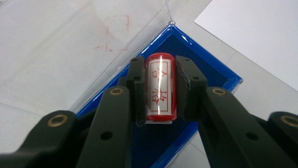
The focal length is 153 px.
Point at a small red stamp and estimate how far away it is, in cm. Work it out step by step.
Pixel: (160, 85)
Edge pixels: (161, 52), (161, 123)
Size in the image = 123 - 52 = 71 px
True size ~ 5.0 cm
Depth = focal length * true size / size in the image = 153 * 5.0 / 71 = 10.8 cm
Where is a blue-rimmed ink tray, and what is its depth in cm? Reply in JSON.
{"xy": [211, 75], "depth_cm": 13.5}
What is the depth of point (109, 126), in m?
0.058
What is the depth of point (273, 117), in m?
0.064
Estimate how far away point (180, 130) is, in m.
0.126
